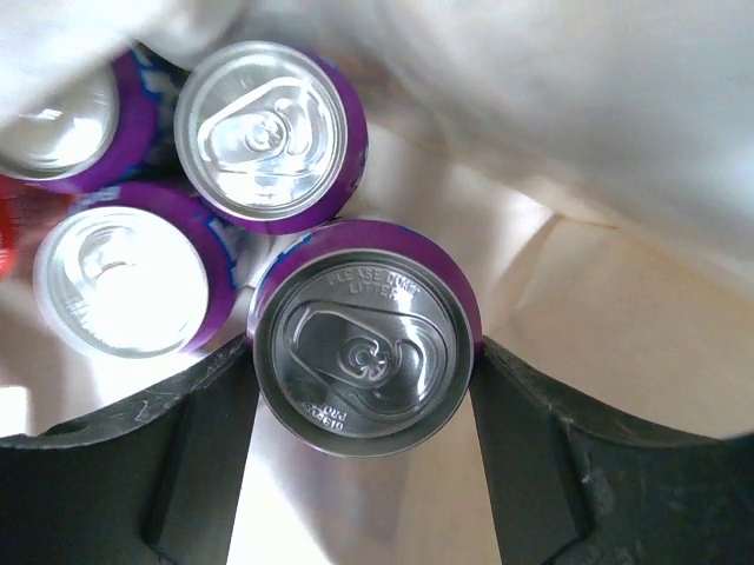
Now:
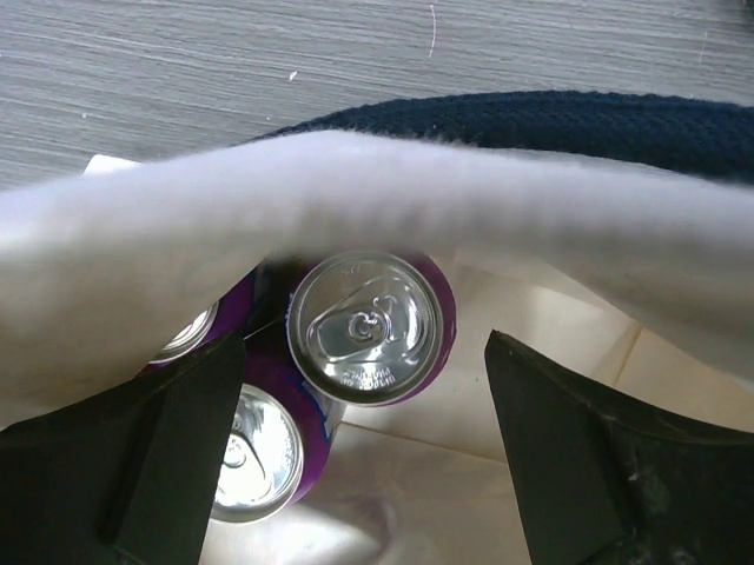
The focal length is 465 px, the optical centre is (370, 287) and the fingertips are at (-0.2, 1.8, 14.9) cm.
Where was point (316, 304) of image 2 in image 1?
[211, 102]
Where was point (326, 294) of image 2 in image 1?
[224, 94]
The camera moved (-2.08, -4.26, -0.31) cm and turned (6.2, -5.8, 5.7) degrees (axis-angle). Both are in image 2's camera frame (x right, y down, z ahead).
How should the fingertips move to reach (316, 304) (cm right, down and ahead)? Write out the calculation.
Match in image 1: (211, 102)
Lens distortion: small
Without the rotation = (211, 102) rotated by (-6.2, 5.8, -5.7) degrees = (252, 176)
Disparity in y = 176 - 304 = -128 px
Pixels from centre = 176 - 287 = -111 px
Depth = (focal length × move down - pixels from centre × move ahead) / disparity = (465 × (-4.26) - (-111) × (-0.31)) / (-128) = (-1980.9 - 34.41) / (-128) = -2015.31 / (-128) = 15.7 cm
Right of the camera = (x - centre x) × depth / focal length = (316 - 370) × 15.7 / 465 = -1.8 cm
Down from the camera = (y - centre y) × depth / focal length = (304 - 287) × 15.7 / 465 = 0.6 cm
Offset = (right, down, depth) - fingertips = (-1.8, 0.6, 15.7) - (-0.2, 1.8, 14.9) = (-1.6, -1.2, 0.8) cm
Between the fingers? maybe
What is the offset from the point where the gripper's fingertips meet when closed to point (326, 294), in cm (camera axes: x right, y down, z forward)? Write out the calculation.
Match in image 1: (224, 94)
Lens distortion: small
Without the rotation = (224, 94) rotated by (-6.2, 5.8, -5.7) degrees = (264, 167)
Disparity in y = 167 - 294 = -127 px
Pixels from centre = 167 - 287 = -120 px
Depth = (focal length × move down - pixels from centre × move ahead) / disparity = (465 × (-4.26) - (-120) × (-0.31)) / (-127) = (-1980.9 - 37.2) / (-127) = -2018.1 / (-127) = 15.9 cm
Right of the camera = (x - centre x) × depth / focal length = (326 - 370) × 15.9 / 465 = -1.5 cm
Down from the camera = (y - centre y) × depth / focal length = (294 - 287) × 15.9 / 465 = 0.2 cm
Offset = (right, down, depth) - fingertips = (-1.5, 0.2, 15.9) - (-0.2, 1.8, 14.9) = (-1.3, -1.6, 1.0) cm
Between the fingers? no
